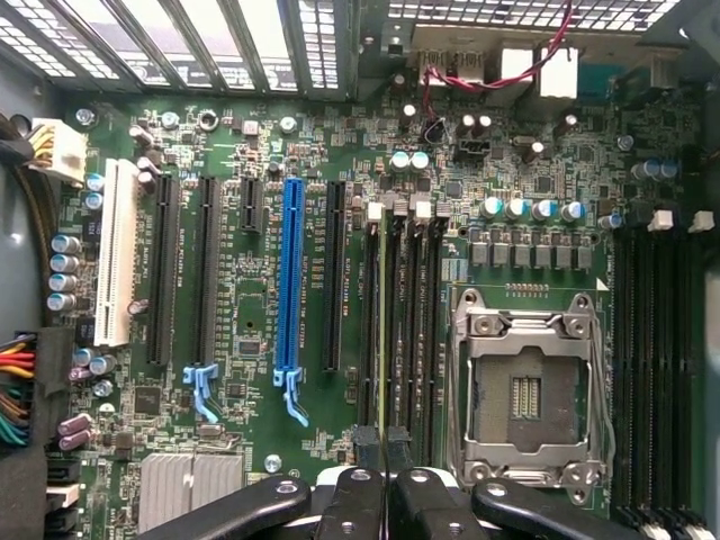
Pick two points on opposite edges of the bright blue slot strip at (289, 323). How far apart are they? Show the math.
Actual size ≈ 11.0 cm
Edges: (287, 179), (291, 415)
Size in the image = √((291 - 287)² + (415 - 179)²) = 236 px
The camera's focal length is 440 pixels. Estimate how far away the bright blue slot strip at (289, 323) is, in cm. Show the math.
Distance = focal length · actual size / size in the image = 440 · 11.0 / 236 = 20.5 cm
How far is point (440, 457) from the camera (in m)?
0.214
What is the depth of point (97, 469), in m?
0.211
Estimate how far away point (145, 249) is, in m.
0.217
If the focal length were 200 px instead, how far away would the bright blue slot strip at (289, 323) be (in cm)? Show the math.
Distance = focal length · actual size / size in the image = 200 · 11.0 / 236 = 9.3 cm
